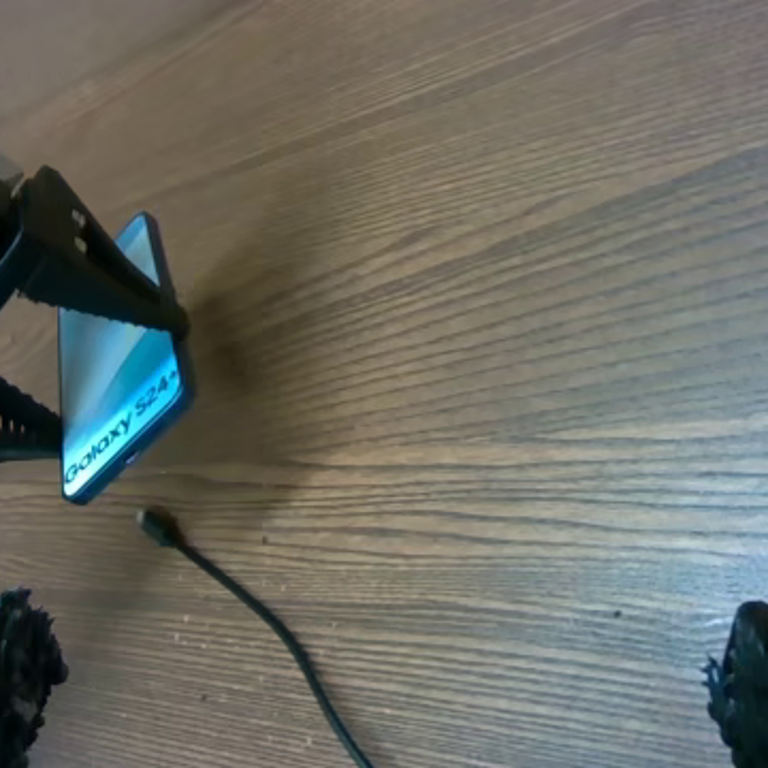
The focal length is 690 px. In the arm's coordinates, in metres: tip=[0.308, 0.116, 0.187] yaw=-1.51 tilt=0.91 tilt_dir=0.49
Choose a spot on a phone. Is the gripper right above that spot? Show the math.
Phone: pixel (126, 382)
Spot straight below the gripper: (643, 646)
Gap right in the image ≈ -0.176 m
Gap up in the image ≈ 0.100 m
Image right, in the arm's axes = (cos(yaw), sin(yaw)) = (cos(-1.51), sin(-1.51)) = (0.061, -0.998)
Image up, in the arm's axes = (-sin(yaw), cos(yaw)) = (0.998, 0.061)
Move = gap right × image right + gap up × image up = -0.176 × (0.061, -0.998) + 0.100 × (0.998, 0.061) = (0.089, 0.182) m
Goal = tip + move = (0.308, 0.116) + (0.089, 0.182) = (0.397, 0.298) m
Distance to move = √(0.089² + 0.182²) = 0.203 m
Lined up (within 0.02 m)? 0.203 ≥ 0.02, so no
